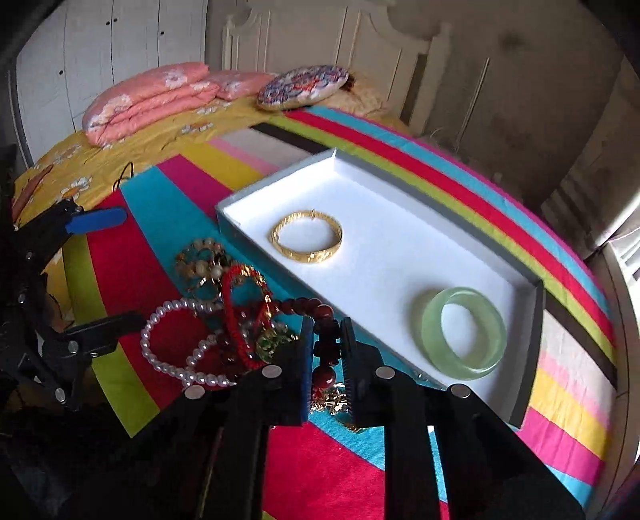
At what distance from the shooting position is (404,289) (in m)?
0.20

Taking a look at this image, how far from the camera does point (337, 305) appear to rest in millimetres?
181

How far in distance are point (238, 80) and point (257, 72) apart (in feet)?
0.79

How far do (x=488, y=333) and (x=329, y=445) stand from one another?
15.0 centimetres

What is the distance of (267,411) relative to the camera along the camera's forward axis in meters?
0.06

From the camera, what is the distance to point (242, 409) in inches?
2.37

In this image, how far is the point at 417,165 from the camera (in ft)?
1.17

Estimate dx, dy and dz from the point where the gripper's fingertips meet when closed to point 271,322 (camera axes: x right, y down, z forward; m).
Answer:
(-0.034, 0.000, 0.025)

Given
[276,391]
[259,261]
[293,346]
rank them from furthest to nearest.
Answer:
[259,261]
[293,346]
[276,391]

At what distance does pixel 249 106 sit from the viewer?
92.5cm

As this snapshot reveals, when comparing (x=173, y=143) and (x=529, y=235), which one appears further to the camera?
(x=173, y=143)

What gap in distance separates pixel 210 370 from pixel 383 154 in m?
0.37

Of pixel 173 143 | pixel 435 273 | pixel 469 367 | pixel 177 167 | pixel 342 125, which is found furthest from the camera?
pixel 173 143

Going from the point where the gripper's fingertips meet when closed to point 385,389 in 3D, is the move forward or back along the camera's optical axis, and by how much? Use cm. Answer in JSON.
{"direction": "back", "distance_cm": 5.7}

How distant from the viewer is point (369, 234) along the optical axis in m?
0.23

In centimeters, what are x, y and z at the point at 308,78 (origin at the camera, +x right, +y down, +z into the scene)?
(-5.2, -70.3, 73.1)

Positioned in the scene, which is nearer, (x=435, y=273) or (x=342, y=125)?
(x=435, y=273)

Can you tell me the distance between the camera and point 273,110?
81.6 cm

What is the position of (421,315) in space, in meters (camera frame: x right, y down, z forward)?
(0.078, 0.040, 0.182)

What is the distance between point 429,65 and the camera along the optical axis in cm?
69.4

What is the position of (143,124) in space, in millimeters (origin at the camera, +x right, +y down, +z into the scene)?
(-798, -629, 746)

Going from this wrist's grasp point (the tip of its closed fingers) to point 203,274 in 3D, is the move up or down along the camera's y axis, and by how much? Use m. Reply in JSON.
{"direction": "up", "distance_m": 0.030}

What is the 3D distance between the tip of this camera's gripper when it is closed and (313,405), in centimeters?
4.9

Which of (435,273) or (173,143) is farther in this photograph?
(173,143)

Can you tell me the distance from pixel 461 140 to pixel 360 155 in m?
0.86

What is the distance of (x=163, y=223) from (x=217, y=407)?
8.53 inches

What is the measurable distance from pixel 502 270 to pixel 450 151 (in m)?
0.83
